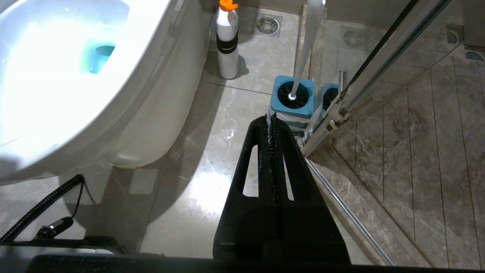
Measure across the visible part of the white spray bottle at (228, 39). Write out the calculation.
Real size ≈ 5.6 cm
Opposite edges: (217, 39), (237, 39)
Size in the image = 237 - 217 = 20 px
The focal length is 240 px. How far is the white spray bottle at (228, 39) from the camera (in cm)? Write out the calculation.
Distance from the camera = focal length * real size / size in the image = 240 * 5.6 / 20 = 67.2 cm
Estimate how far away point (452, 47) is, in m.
0.863
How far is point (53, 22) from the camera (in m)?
0.498
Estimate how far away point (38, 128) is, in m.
0.301
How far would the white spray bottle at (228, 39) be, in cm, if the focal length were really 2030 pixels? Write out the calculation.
Distance from the camera = focal length * real size / size in the image = 2030 * 5.6 / 20 = 568.4 cm
